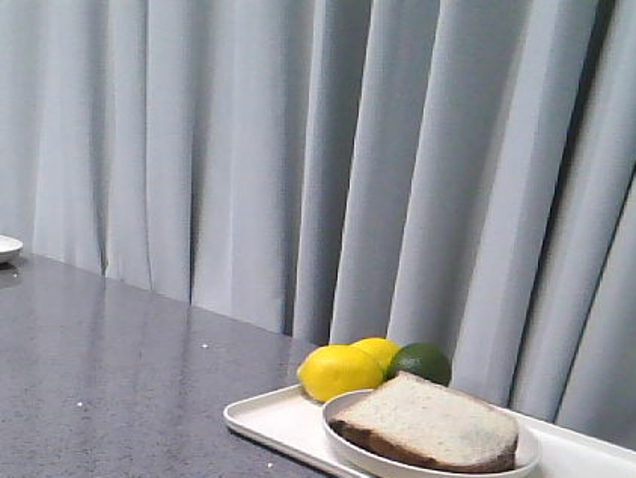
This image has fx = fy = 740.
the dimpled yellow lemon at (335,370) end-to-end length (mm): 80
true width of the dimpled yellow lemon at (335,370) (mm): 54
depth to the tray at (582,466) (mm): 687
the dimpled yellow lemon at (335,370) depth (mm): 755
